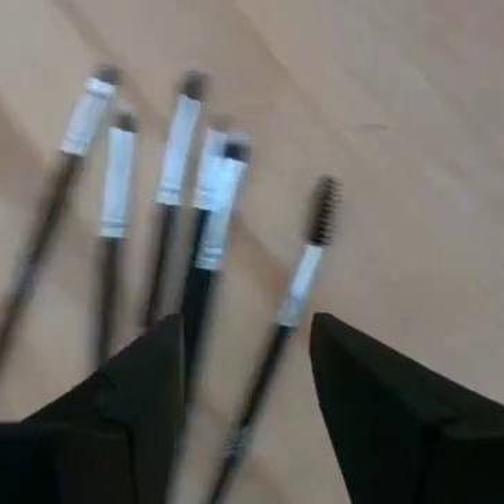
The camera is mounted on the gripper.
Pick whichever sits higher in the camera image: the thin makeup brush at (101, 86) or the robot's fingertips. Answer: The thin makeup brush at (101, 86)
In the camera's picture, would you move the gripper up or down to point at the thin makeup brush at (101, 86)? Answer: Up
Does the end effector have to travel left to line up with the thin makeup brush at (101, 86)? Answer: Yes
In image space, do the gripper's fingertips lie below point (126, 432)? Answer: No
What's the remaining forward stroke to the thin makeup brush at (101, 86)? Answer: About 0.087 m
